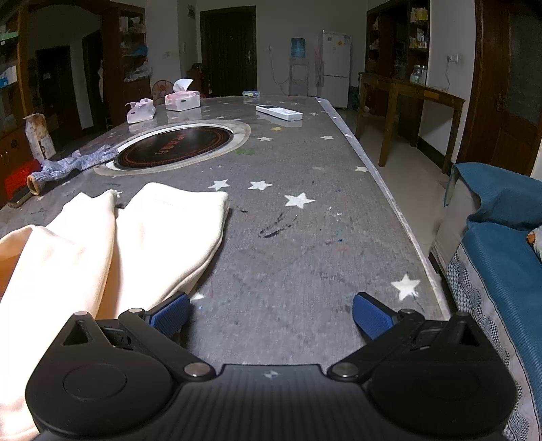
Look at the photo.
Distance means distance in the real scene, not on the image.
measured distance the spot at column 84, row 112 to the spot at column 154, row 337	519.9 centimeters.
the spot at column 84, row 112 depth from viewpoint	326.9 centimeters.
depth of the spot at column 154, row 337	6.8 centimeters.
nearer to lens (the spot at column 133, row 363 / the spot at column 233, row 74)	The spot at column 133, row 363.
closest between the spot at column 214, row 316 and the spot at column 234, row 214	The spot at column 214, row 316.
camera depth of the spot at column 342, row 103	387.9 centimeters.
